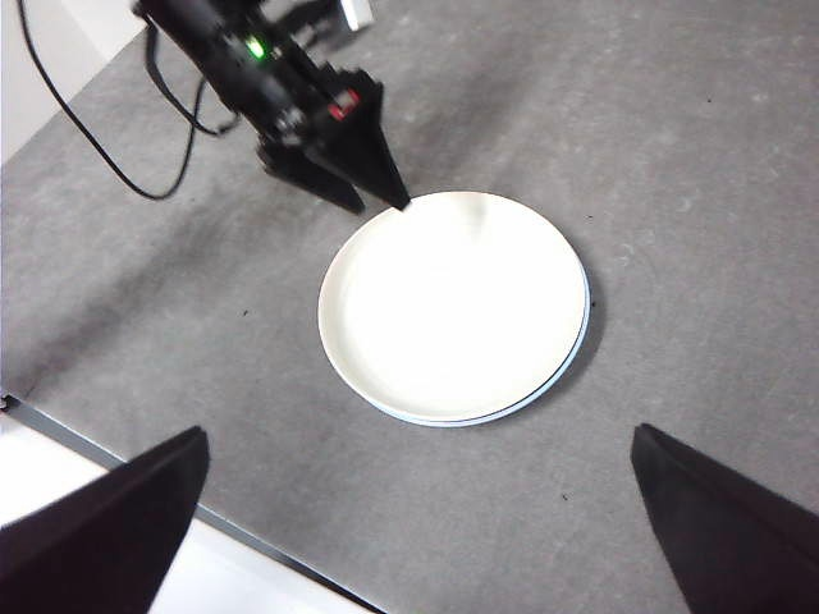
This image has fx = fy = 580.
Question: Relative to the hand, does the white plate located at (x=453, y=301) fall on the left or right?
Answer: Right, that's it.

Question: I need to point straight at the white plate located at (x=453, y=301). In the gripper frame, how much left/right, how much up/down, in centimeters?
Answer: It's 2.7 centimeters to the right and 9.4 centimeters down.

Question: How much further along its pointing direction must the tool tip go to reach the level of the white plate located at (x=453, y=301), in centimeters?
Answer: About 33.4 centimeters.

